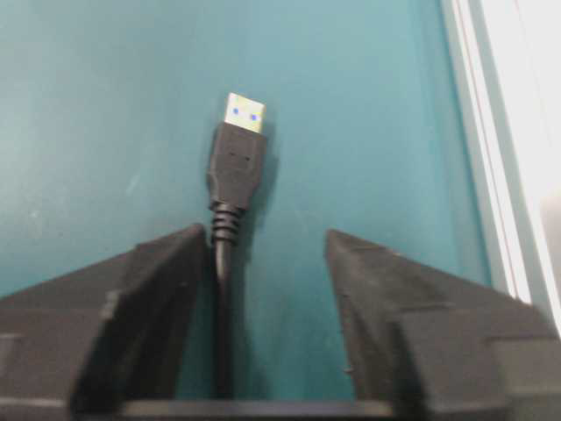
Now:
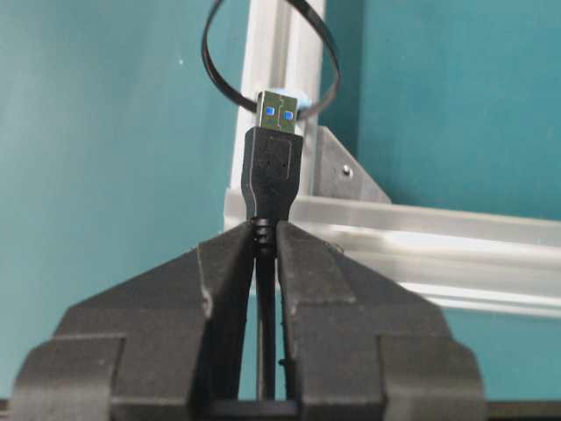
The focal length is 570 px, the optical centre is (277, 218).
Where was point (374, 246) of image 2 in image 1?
out of view
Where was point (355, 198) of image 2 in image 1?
out of view
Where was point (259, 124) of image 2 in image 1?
moved
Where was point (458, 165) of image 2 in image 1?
out of view
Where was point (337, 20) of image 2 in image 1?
out of view
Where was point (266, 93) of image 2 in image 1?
moved
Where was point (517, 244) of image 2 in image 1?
out of view
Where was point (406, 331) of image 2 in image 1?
on the gripper
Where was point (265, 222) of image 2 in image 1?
moved
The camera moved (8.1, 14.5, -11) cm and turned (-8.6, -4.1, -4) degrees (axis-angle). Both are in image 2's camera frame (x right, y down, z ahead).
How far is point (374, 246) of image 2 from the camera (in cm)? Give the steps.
Same point in image 1: out of view, so can't triangulate
Depth ~ 20.9 cm
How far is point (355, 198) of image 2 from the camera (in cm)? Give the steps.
Same point in image 1: out of view, so can't triangulate
Depth ~ 21.7 cm
